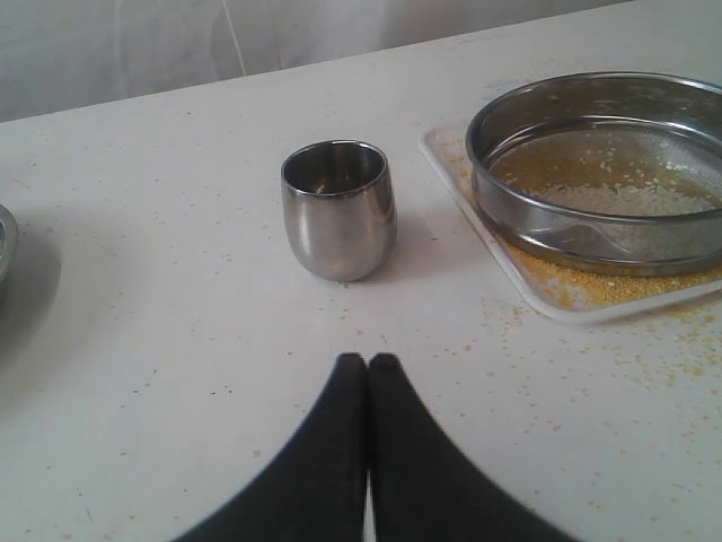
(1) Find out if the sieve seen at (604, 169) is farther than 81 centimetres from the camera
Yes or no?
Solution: no
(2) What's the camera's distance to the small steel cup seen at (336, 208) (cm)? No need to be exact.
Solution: 32 centimetres
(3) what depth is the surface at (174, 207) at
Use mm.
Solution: 469 millimetres
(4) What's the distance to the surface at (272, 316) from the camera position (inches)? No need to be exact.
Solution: 14 inches
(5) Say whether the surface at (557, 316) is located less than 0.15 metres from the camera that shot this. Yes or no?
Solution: no
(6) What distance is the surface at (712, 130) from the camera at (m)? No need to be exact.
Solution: 0.42 metres
